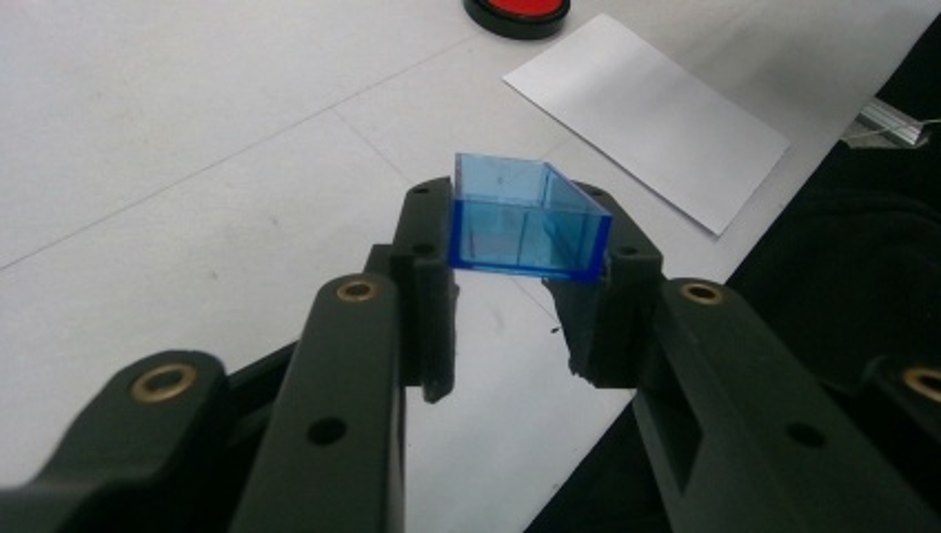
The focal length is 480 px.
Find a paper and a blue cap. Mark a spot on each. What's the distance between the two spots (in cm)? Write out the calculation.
Paper: at (649, 118), depth ~ 27.9 cm
Blue cap: at (529, 218), depth ~ 9.3 cm
Gap in the image plane ~ 12.0 cm
Depth gap = 27.9 - 9.3 = 18.6 cm
Total distance = sqrt(gap in the image plane**2 + depth gap**2) = sqrt(12.0**2 + 18.6**2) = 22.1 cm
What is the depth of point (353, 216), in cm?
21.6
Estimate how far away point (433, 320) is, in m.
0.09
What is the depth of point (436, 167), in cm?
23.8
